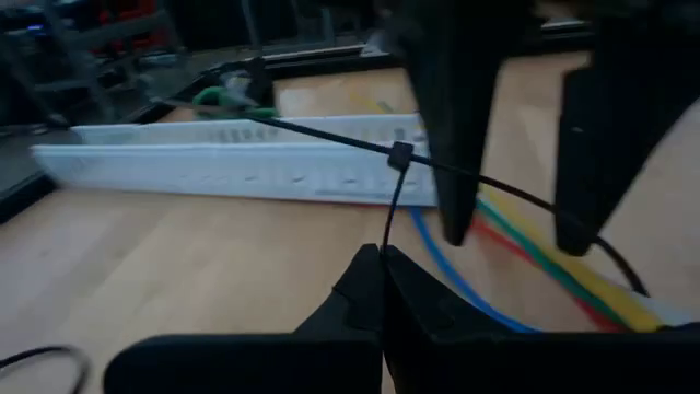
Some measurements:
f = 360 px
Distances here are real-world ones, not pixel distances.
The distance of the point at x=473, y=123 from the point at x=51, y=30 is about 138.7 inches.
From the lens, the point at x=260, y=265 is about 8.9 inches away.
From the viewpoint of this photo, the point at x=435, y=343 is 2.3 inches away.
